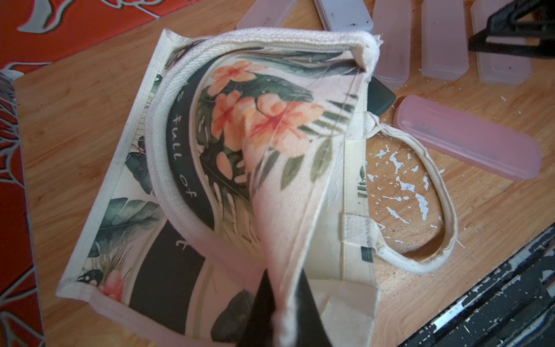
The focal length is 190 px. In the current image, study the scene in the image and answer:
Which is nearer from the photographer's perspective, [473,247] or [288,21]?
[473,247]

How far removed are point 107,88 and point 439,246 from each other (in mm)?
647

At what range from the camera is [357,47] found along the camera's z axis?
0.387ft

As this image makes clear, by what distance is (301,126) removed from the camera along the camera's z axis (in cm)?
10.0

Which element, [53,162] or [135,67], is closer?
[53,162]

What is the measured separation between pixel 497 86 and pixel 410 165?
237 mm

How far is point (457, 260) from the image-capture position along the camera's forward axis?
278mm

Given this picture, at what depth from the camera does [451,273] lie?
27.3cm

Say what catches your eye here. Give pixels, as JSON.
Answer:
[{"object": "canvas bag", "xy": [270, 126]}]

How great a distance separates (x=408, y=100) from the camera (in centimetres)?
35.0

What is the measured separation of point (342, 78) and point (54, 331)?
0.46m

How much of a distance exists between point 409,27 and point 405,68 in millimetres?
106

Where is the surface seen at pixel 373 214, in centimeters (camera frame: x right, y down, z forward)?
(14.3, 6.8, 30.1)

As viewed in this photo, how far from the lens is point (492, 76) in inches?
14.22

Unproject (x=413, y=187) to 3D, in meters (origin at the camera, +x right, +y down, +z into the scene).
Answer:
(0.213, 0.030, 0.312)

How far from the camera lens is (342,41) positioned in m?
0.12

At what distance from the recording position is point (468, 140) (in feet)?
1.05
